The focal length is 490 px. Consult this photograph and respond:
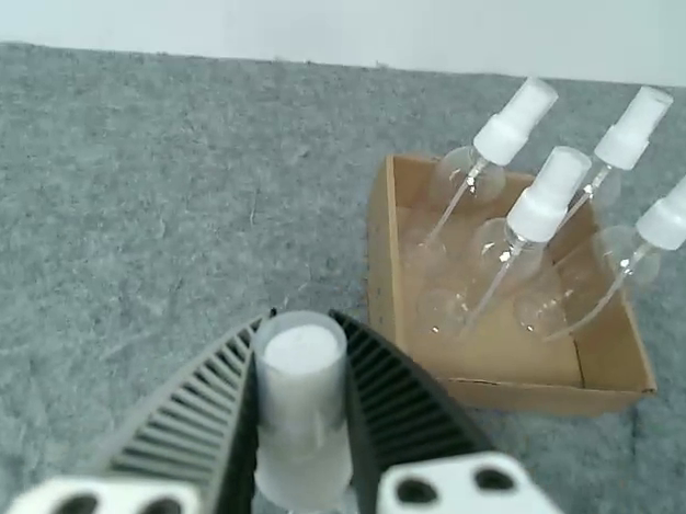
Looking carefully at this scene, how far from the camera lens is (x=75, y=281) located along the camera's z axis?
33.9cm

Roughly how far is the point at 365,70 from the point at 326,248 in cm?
23.4

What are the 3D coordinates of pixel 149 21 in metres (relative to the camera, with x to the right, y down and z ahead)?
(-0.189, -0.231, 0.488)

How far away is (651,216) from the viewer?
29.7 centimetres

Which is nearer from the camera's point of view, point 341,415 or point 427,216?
point 341,415

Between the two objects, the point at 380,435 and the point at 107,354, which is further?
the point at 107,354

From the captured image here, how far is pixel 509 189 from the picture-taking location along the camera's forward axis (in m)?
0.40

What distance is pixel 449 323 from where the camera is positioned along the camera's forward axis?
1.181 ft

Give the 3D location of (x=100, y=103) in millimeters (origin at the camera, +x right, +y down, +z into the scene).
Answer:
(-210, -133, 431)

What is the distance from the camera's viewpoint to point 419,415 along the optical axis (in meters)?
0.09

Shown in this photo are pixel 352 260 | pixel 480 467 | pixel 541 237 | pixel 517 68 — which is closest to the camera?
pixel 480 467

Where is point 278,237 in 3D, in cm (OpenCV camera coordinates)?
(-5.1, -1.6, 38.9)

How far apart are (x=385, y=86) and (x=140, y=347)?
351mm

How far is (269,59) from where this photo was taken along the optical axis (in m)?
0.53

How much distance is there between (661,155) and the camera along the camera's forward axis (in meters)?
0.51

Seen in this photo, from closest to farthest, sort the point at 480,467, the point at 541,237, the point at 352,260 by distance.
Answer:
the point at 480,467, the point at 541,237, the point at 352,260

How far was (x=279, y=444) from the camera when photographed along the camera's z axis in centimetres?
11.7

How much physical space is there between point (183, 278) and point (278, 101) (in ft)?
0.69

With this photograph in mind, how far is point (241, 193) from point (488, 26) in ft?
1.05

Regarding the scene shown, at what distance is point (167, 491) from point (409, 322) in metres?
0.30

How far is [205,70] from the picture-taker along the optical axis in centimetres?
48.1

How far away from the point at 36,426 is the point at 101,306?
0.08 metres

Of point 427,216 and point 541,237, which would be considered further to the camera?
point 427,216
